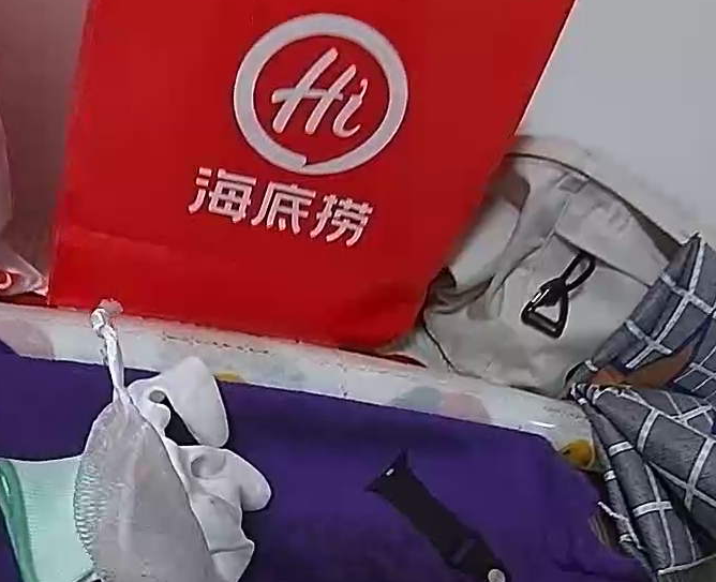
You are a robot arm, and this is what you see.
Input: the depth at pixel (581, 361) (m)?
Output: 0.458 metres
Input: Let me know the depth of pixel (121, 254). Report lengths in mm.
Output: 339 millimetres
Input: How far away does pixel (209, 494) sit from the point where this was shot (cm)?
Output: 23.1 centimetres
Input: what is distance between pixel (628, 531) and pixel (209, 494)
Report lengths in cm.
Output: 29.1 centimetres
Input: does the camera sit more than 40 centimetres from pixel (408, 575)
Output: no
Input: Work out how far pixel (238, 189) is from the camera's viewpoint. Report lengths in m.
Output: 0.333 metres
